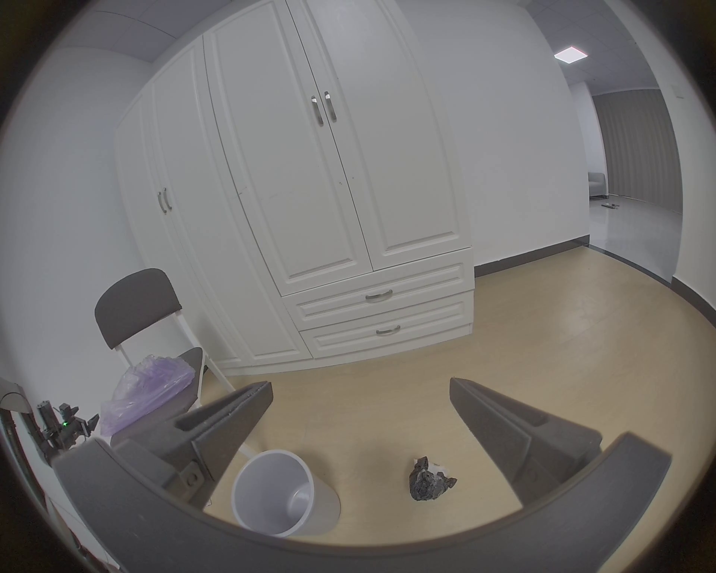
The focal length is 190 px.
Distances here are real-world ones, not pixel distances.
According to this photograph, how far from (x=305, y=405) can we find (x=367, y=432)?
32.5 cm

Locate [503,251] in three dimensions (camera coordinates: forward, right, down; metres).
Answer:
(1.209, 1.066, -0.259)

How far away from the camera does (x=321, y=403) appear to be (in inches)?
29.88

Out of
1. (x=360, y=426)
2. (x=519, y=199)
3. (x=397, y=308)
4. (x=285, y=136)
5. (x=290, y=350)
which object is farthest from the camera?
(x=519, y=199)

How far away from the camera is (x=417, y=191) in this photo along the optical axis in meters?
0.601

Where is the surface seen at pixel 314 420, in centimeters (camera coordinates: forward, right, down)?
(68.5, -17.9, 54.7)

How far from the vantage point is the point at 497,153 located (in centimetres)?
93.1

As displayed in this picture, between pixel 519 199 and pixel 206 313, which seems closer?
pixel 206 313

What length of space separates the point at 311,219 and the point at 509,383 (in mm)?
946

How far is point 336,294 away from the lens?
767 mm

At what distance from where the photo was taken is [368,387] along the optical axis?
2.557ft

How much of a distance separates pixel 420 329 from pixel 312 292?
49.5cm

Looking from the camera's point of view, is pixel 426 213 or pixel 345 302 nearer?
pixel 426 213

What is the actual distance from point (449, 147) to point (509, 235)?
100.7 centimetres

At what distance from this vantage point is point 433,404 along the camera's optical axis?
617mm

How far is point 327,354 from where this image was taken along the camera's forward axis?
36.04 inches

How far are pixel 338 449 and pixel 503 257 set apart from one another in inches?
60.88

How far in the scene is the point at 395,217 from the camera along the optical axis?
2.105 feet

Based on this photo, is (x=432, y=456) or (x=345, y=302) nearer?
(x=432, y=456)

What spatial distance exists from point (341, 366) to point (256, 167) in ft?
3.108

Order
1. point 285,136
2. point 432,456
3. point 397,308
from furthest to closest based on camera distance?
point 397,308 > point 285,136 > point 432,456

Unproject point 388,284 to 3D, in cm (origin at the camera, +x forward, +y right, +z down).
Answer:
(74.1, 11.6, -1.0)

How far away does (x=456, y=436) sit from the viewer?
482 mm
